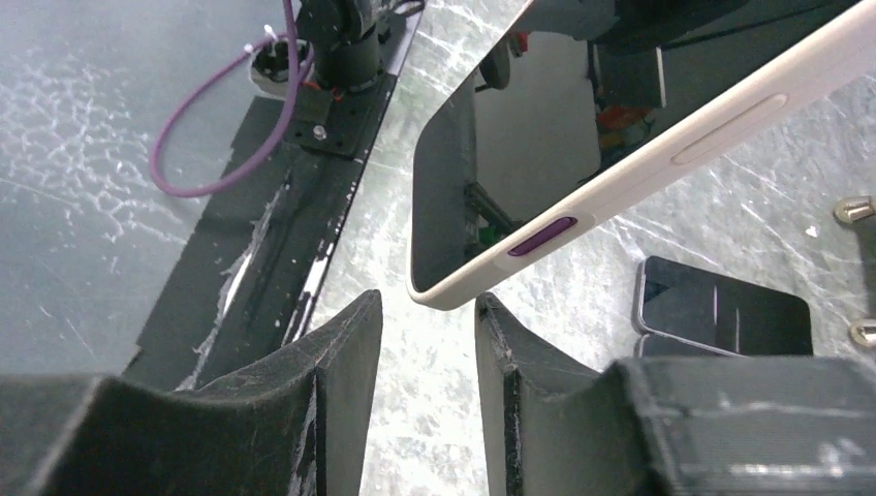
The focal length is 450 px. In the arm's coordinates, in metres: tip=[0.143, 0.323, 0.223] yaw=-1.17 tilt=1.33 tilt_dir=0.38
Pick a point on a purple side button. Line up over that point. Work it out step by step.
Purple side button: pixel (541, 236)
Going straight down, the gripper lands at: (428, 302)
Offset right in the image: about 0.022 m
Offset up in the image: about -0.005 m, after correcting for the viewing angle (in raw pixels, the point is above the landing spot)
Image right, in the arm's axes = (cos(yaw), sin(yaw)) = (cos(-1.17), sin(-1.17)) = (0.390, -0.921)
Image up, in the arm's axes = (-sin(yaw), cos(yaw)) = (0.921, 0.390)
Move = offset right * image right + offset up * image up = 0.022 * (0.390, -0.921) + (-0.005) * (0.921, 0.390) = (0.004, -0.022) m
Goal = tip + move = (0.143, 0.323) + (0.004, -0.022) = (0.147, 0.301) m
Length of the move = sqrt(0.004^2 + (-0.022)^2) = 0.022 m
Lined up already (within 0.02 m)? 0.022 >= 0.02, so no
